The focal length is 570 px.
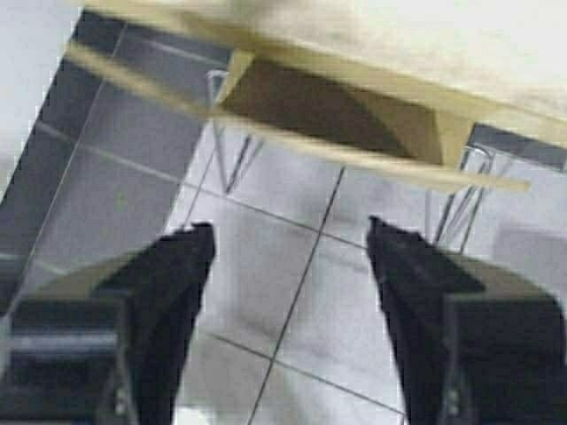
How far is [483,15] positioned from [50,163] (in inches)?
40.61

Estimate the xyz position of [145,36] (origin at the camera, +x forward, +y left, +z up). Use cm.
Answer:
(131.2, 37.5, 37.8)

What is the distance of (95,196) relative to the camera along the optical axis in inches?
49.85

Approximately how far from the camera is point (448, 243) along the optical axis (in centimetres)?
117.2

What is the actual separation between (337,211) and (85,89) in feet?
2.090

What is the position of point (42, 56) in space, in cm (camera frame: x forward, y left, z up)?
(111.4, 52.1, 28.3)

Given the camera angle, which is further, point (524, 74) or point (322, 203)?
point (322, 203)

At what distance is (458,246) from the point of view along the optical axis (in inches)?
46.26

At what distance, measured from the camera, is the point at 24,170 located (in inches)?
46.41

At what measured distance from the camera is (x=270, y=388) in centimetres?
116.8

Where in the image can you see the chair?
(337,116)

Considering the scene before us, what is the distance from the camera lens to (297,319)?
46.62 inches

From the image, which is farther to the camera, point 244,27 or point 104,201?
point 104,201

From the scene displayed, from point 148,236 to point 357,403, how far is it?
1.853 ft

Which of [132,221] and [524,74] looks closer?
[524,74]

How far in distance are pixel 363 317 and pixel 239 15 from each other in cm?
76.4

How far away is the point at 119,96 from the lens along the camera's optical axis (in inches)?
51.03

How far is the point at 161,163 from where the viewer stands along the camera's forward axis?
4.140 feet
